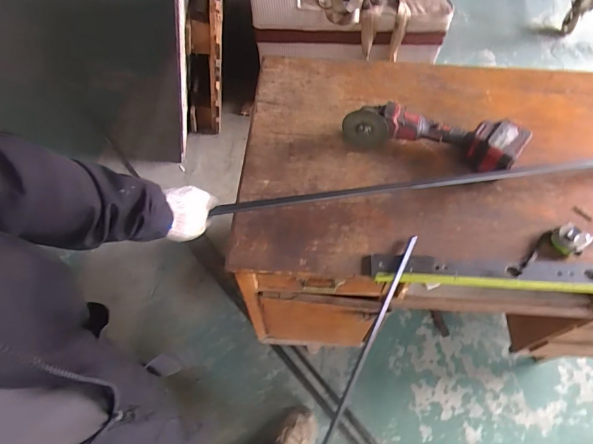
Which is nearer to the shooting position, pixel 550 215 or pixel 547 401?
pixel 550 215

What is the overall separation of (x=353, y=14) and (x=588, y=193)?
1.067m

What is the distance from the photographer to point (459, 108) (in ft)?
3.139

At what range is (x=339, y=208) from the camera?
810 mm

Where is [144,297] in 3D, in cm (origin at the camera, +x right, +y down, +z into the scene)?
(-57.9, 28.7, 151.5)

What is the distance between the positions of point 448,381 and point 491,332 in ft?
0.855

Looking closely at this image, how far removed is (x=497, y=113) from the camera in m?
0.942

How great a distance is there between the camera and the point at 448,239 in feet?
2.554

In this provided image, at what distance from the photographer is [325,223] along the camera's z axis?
2.595 ft

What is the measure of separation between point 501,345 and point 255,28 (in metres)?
1.610

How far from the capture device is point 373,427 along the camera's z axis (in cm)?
127.4

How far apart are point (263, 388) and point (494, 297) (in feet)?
2.726

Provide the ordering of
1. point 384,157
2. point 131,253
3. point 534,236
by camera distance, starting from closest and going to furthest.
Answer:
1. point 534,236
2. point 384,157
3. point 131,253

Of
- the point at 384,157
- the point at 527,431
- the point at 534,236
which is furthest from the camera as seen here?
the point at 527,431

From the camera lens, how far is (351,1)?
160.0cm

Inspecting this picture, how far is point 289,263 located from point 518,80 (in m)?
0.788

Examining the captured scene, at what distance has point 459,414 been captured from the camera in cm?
128.0

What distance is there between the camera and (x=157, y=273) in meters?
1.570

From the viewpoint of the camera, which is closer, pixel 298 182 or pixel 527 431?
pixel 298 182

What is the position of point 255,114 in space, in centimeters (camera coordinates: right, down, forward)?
(-9.9, -26.0, 94.1)

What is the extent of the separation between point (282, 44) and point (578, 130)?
49.76 inches

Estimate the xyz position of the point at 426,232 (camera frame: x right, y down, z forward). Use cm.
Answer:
(26.6, 2.1, 78.2)
